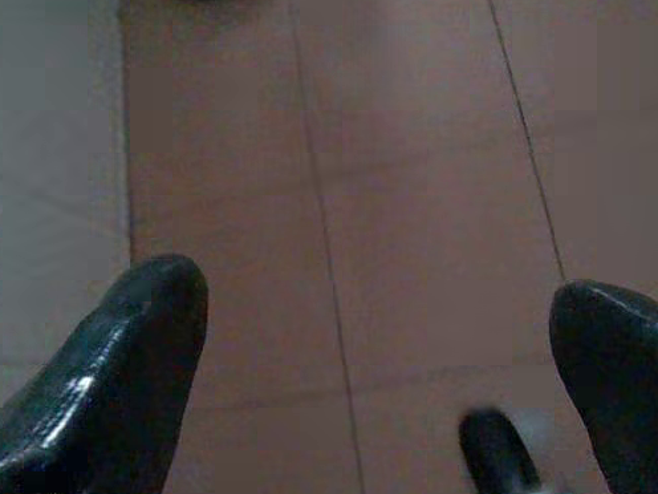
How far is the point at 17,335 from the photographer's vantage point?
544 mm

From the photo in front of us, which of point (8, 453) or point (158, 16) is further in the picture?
point (158, 16)

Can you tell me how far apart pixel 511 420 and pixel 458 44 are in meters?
0.534

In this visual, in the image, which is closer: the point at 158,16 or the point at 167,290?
the point at 167,290

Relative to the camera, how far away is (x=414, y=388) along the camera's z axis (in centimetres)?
68.4

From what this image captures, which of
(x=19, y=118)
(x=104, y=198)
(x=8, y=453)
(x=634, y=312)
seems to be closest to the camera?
(x=8, y=453)

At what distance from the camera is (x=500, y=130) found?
0.758m

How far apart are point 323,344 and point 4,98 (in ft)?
1.530

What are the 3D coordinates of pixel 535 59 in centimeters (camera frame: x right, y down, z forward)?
(29.5, -26.8, 77.3)

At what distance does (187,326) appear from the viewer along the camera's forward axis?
0.091m

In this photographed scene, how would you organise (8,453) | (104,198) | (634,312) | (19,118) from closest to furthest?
1. (8,453)
2. (634,312)
3. (19,118)
4. (104,198)

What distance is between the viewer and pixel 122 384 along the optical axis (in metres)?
0.067

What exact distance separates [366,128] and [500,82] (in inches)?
7.93

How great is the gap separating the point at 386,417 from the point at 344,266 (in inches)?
8.22

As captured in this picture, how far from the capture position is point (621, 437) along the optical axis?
0.079 meters

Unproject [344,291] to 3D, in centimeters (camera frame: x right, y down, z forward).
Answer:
(2.1, 6.1, 74.4)

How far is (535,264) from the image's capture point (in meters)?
0.695

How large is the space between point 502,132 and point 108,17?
2.111 ft

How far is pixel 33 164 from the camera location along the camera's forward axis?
2.052 feet

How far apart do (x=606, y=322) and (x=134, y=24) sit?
102.0cm

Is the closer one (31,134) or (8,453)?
(8,453)

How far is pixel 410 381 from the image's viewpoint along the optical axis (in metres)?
0.687

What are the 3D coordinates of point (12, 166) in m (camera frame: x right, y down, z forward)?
(-0.335, -0.085, 0.589)
